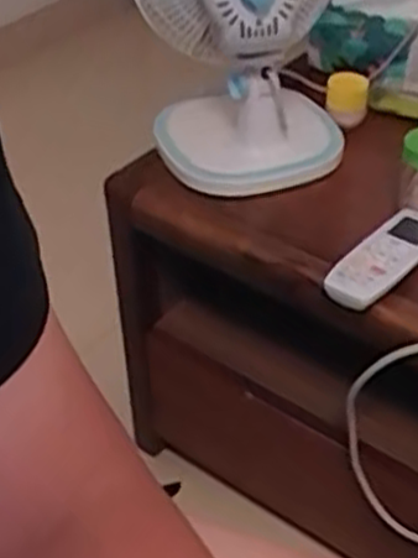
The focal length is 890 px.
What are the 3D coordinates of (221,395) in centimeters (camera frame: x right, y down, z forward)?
(1.5, 13.2, 99.6)

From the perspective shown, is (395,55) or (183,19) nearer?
(183,19)

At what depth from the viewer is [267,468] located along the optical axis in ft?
3.180

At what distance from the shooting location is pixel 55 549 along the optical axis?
1.014 ft

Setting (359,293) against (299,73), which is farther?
(299,73)

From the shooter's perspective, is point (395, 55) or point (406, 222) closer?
point (406, 222)

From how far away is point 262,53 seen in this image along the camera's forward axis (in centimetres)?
85.5

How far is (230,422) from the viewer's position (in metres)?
0.992

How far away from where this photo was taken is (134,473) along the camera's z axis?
1.090 feet

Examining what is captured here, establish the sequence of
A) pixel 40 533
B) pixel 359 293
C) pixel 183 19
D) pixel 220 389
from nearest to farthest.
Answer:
pixel 40 533 → pixel 359 293 → pixel 183 19 → pixel 220 389

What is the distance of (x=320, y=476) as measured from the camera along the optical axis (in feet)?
3.041

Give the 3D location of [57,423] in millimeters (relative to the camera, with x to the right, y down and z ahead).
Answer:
(-54, 52, 313)

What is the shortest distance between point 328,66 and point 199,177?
25.5 cm

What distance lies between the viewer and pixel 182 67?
6.299ft

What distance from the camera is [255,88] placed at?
89.9 centimetres

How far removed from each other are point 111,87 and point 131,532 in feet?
5.858

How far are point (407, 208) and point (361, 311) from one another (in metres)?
0.140

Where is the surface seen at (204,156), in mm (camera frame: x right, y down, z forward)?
(-4, -129, 951)

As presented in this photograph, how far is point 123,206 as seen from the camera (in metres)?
0.941

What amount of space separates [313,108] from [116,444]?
681mm

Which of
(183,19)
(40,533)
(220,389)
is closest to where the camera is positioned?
(40,533)

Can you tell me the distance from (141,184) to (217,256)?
11.6 cm

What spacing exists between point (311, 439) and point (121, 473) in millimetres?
626
